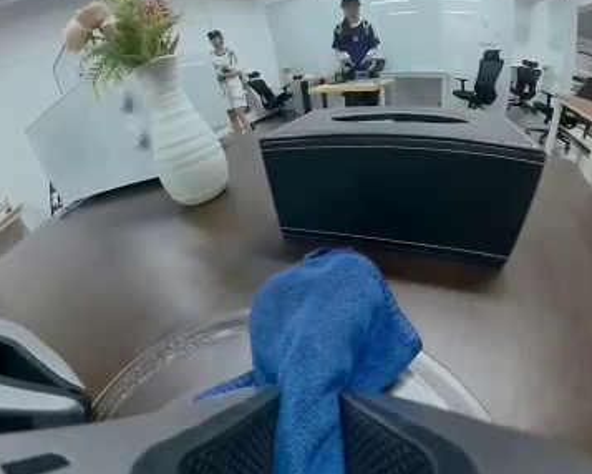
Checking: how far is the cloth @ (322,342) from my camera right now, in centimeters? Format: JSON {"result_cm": 9.8}
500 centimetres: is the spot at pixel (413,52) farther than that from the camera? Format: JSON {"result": false}
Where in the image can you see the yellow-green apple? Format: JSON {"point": null}
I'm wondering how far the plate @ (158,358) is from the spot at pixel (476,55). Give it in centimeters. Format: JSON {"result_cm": 512.7}
